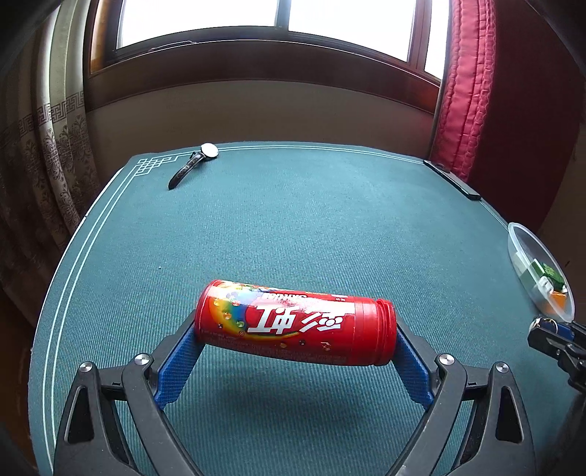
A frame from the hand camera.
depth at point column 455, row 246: 233 millimetres
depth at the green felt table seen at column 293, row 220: 228 millimetres
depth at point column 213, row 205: 235 millimetres
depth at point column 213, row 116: 469 millimetres
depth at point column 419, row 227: 248 millimetres
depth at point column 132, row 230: 195 millimetres
